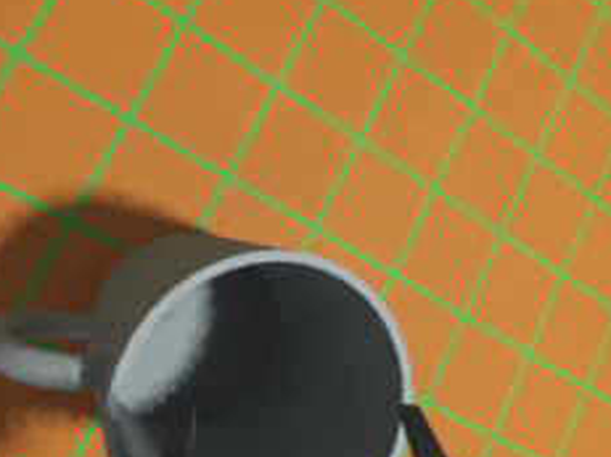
Looking through the camera, the spot at (548, 270) is about 35.3 cm away.
In camera coordinates, the mug @ (249, 386) has a depth of 27.9 cm.
The range from the camera to the spot at (585, 22) is 35.8 cm.
The spot at (583, 48) sits 35.8 cm from the camera.
